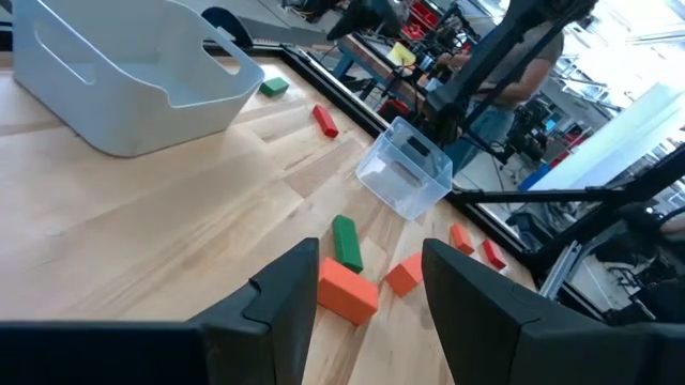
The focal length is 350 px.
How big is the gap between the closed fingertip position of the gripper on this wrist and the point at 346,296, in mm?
210

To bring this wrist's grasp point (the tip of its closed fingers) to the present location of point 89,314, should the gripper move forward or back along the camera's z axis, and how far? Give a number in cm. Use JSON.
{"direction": "forward", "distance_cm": 9.0}

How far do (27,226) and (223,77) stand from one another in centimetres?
27.1

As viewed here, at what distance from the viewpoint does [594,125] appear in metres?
3.879

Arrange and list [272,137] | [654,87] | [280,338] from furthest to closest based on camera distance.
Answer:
[654,87], [272,137], [280,338]

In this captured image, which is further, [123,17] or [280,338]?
[123,17]

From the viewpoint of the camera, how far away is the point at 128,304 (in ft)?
0.709

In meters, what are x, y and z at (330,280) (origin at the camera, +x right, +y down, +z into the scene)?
(-0.013, 0.074, 0.301)

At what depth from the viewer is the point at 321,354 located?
276mm

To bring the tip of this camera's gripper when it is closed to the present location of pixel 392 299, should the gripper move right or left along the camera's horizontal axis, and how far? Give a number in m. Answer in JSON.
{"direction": "right", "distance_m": 0.043}

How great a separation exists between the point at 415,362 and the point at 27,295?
0.304 m

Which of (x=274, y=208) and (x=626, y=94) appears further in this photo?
(x=626, y=94)

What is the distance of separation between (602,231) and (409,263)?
0.526 meters

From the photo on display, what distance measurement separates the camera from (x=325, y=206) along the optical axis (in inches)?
17.25

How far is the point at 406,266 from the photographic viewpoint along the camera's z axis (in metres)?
0.392

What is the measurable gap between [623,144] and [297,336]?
4393 mm

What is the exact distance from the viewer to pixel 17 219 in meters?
0.211

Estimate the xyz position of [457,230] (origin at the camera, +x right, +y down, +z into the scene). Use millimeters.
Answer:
(205, 63, 631)

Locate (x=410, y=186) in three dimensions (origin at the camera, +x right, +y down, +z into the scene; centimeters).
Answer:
(10.0, -1.4, 52.8)

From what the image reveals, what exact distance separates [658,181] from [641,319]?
31.8 cm

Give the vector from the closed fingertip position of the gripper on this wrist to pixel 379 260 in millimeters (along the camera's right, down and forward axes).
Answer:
(32, 60, 316)

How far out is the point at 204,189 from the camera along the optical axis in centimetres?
32.8

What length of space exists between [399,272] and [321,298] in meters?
0.117

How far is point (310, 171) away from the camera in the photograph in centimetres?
47.9

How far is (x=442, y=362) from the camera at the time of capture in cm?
35.9

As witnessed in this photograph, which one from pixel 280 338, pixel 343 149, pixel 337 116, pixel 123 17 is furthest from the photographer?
pixel 337 116

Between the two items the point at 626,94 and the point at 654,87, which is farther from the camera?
the point at 626,94
